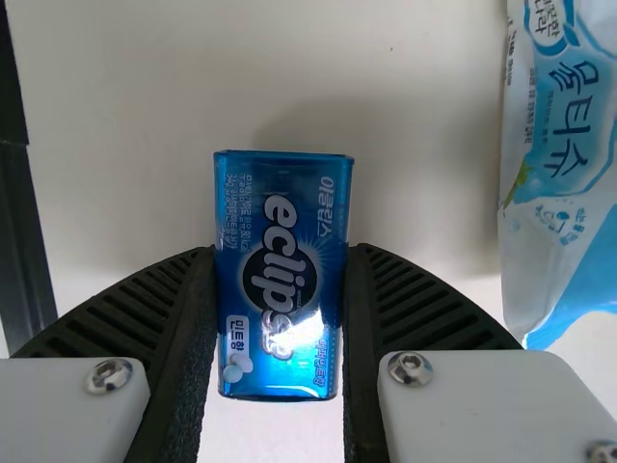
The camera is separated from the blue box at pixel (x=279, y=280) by 4.1 inches.
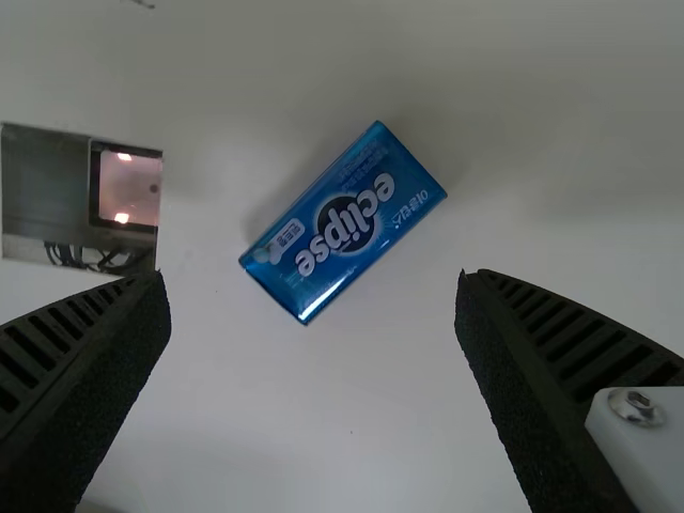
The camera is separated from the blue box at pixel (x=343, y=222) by 6.3 inches.
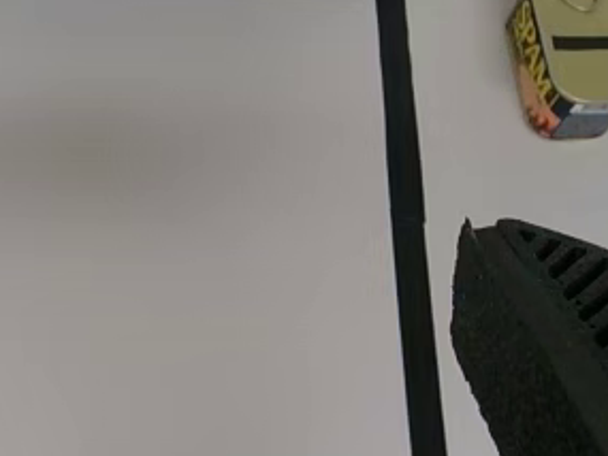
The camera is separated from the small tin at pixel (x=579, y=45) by 18.9 inches.
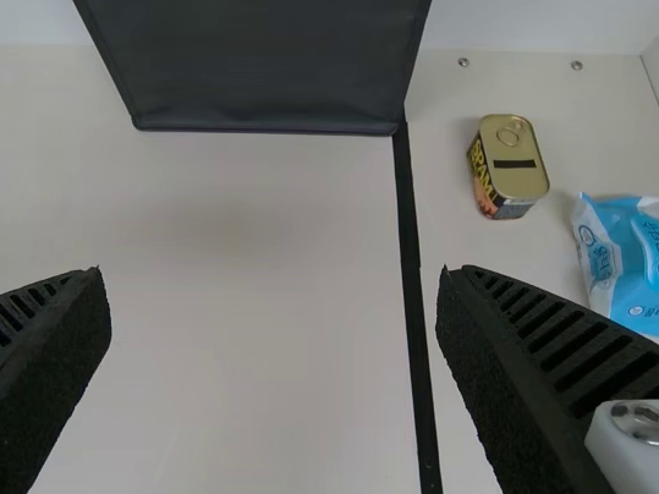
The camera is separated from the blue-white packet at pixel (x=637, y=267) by 16.6 inches.
